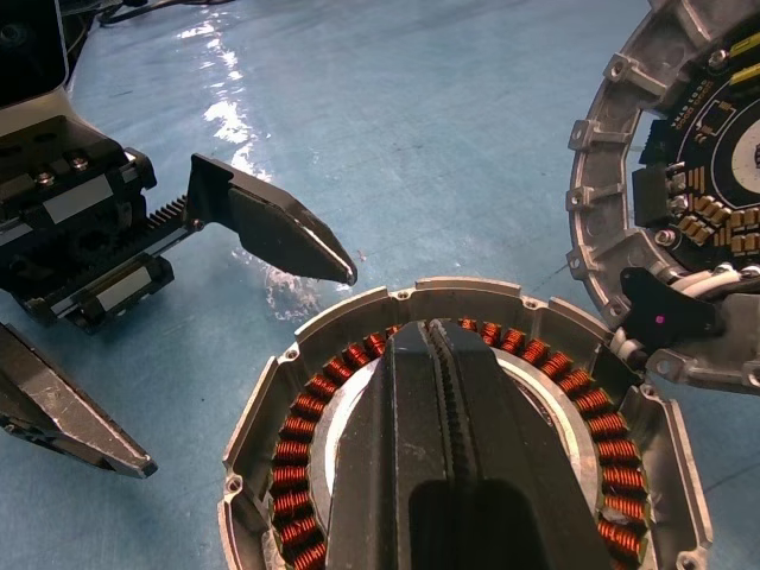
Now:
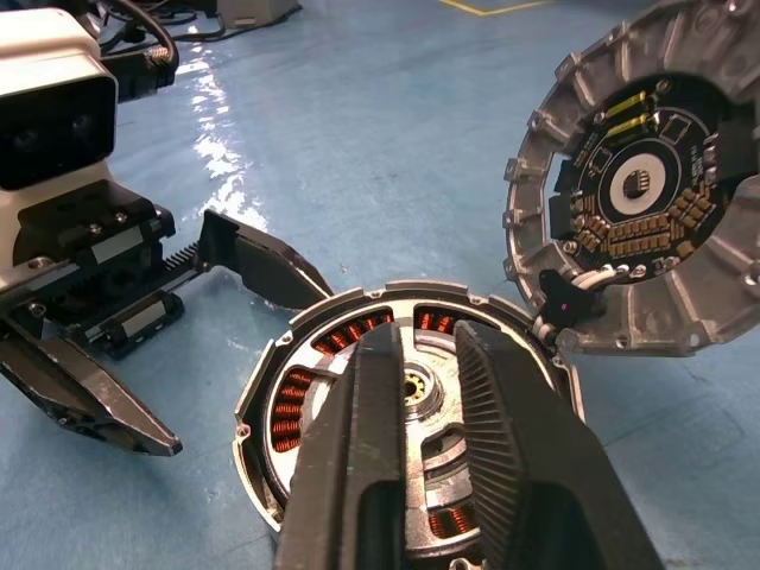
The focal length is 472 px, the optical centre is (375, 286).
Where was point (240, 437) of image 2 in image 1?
[229, 493]
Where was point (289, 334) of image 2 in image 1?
[294, 347]
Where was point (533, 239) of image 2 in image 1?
[610, 226]
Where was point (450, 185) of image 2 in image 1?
[485, 158]
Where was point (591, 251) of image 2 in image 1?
[700, 244]
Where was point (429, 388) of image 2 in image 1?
hidden
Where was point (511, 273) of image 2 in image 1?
[578, 270]
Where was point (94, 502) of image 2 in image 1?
[60, 551]
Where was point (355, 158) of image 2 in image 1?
[374, 127]
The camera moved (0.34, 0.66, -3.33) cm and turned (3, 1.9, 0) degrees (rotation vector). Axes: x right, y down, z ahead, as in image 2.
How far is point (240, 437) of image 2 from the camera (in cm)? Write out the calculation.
Same point in image 1: (229, 493)
Lens distortion: small
With the camera's turn undone = (229, 493) rotated by (-3, -1.9, 0) degrees = (208, 526)
Parallax in y = 526 - 437 = 89 px
Pixels from centre = 526 - 286 = 240 px
Depth = (focal length * move down - pixels from centre * move ahead) / parallax = (472 * 0.66 - 240 * (-3.33)) / 89 = (311.52 - (-799.2)) / 89 = 1110.72 / 89 = 12.5 cm
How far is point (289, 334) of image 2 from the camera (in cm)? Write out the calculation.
Same point in image 1: (294, 347)
Lens distortion: small
With the camera's turn undone = (294, 347) rotated by (-3, -1.9, 0) degrees = (277, 373)
Parallax in y = 373 - 334 = 39 px
Pixels from centre = 373 - 286 = 87 px
Depth = (focal length * move down - pixels from centre * move ahead) / parallax = (472 * 0.66 - 87 * (-3.33)) / 39 = (311.52 - (-289.71)) / 39 = 601.23 / 39 = 15.4 cm
